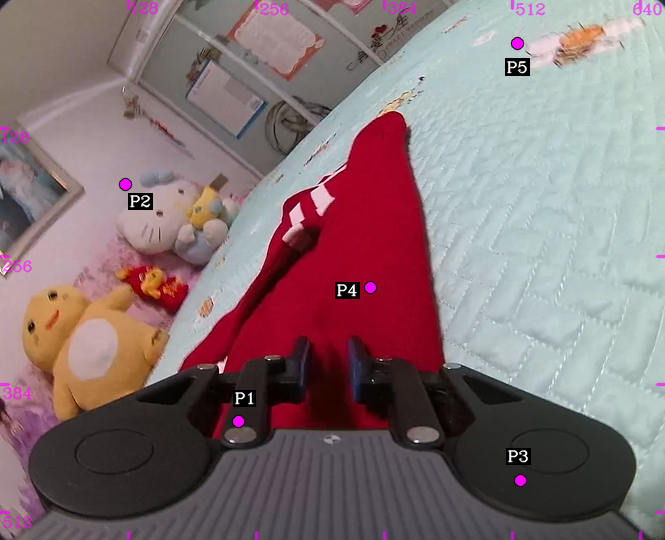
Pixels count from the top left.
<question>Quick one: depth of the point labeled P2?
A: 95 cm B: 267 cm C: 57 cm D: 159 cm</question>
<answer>D</answer>
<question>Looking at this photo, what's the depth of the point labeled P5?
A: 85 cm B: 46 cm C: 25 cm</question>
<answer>C</answer>
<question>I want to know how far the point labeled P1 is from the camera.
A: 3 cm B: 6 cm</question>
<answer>B</answer>
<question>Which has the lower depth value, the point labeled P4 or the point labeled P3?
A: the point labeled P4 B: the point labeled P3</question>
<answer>B</answer>
